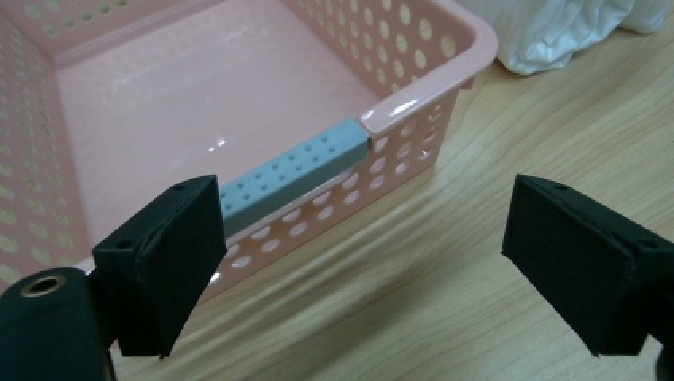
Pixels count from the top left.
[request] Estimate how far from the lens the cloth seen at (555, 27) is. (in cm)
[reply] 20.1 cm
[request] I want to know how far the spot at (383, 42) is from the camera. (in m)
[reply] 0.188 m
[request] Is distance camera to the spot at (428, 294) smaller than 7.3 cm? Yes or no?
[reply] no
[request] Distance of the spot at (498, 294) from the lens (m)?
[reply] 0.160 m
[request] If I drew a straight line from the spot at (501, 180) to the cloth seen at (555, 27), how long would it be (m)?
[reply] 0.099 m
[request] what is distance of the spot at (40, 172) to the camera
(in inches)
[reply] 7.4 in
